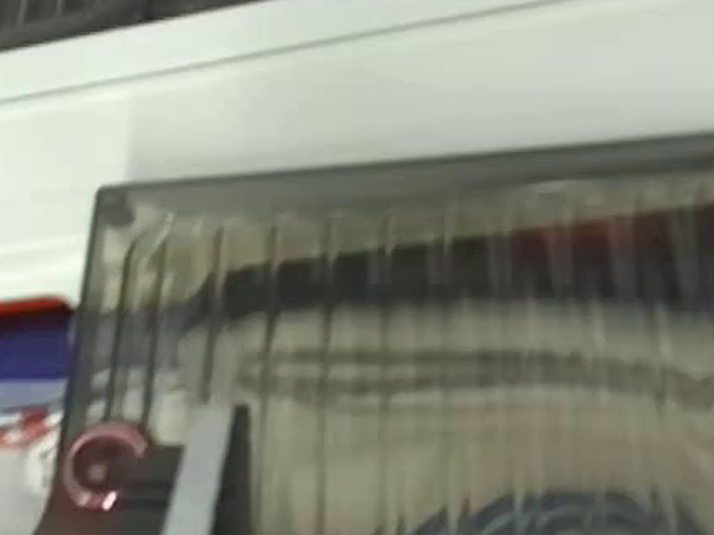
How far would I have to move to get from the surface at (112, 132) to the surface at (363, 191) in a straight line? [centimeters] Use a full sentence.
As the crow flies, the surface at (112, 132) to the surface at (363, 191) is 6.7 cm.
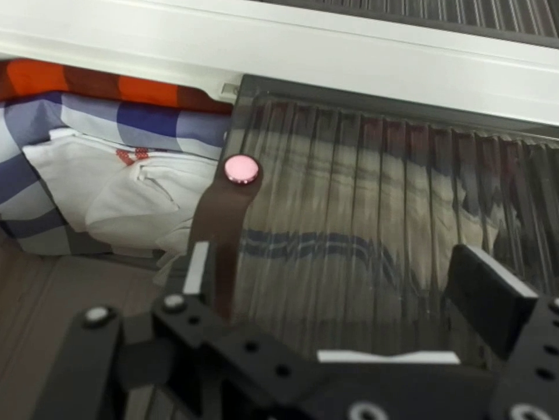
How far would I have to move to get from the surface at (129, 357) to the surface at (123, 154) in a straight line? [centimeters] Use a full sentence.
As the crow flies, the surface at (129, 357) to the surface at (123, 154) is 23.6 cm.
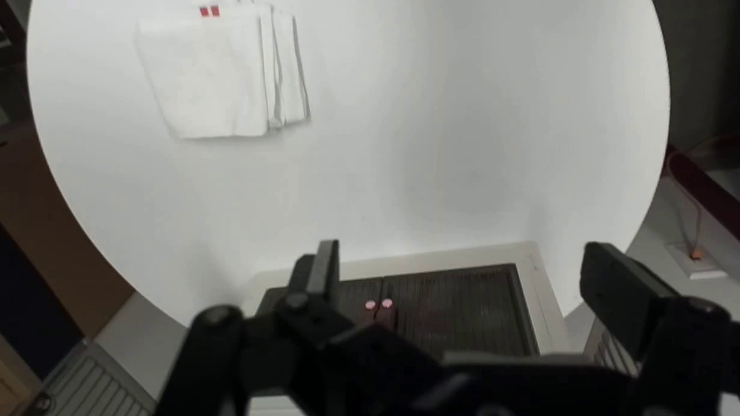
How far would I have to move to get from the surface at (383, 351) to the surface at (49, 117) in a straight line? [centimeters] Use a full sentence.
As the crow flies, the surface at (383, 351) to the surface at (49, 117) is 71.2 cm.
